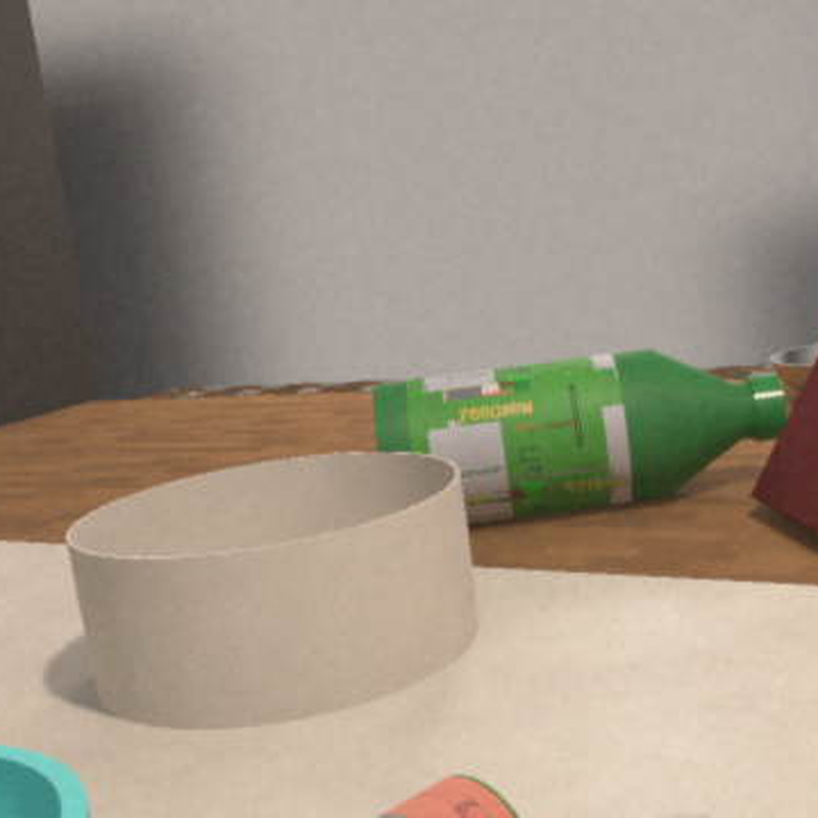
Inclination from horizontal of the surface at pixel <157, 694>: 88°
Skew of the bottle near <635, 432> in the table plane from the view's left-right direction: 2°
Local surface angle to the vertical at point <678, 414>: 13°
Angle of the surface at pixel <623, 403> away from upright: 29°
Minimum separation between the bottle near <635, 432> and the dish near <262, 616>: 60 mm
